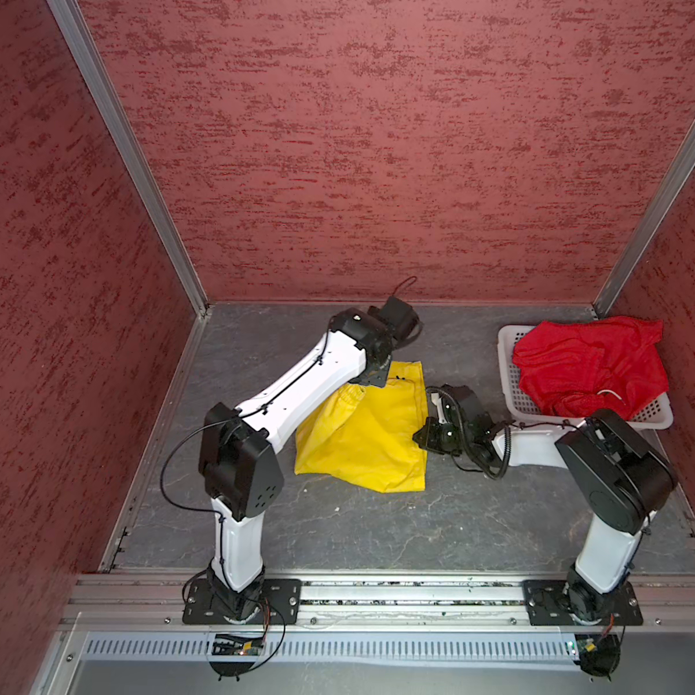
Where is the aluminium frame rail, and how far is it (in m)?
(95, 602), 0.763 m
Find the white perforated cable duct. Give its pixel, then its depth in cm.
(99, 650), 70.9 cm
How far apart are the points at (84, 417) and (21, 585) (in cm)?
27.2
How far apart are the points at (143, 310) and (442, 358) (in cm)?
74.6
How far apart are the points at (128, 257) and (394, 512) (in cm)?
79.7
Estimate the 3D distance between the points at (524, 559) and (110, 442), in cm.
86.3
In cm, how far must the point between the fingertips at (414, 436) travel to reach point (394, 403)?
9.6
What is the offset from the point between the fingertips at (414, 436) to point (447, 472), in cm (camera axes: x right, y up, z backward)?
6.9, -6.8, 4.7
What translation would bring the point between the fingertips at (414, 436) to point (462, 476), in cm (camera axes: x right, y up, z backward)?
10.0, -7.5, 5.0
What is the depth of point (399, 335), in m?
0.68
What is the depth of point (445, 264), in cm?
115.7
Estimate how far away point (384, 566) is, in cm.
79.7
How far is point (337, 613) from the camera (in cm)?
74.7
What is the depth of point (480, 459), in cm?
72.3
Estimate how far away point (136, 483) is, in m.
0.94
